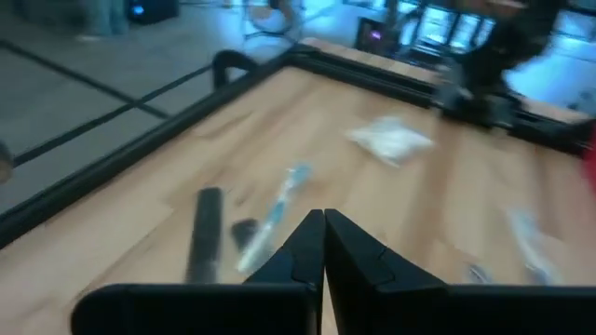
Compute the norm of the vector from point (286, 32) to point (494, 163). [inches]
120.7 inches
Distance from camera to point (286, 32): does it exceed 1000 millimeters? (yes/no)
yes
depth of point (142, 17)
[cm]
311.7 centimeters
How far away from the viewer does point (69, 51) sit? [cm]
256.2 centimeters
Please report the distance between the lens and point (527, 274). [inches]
12.1 inches
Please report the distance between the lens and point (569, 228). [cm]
36.2 centimeters
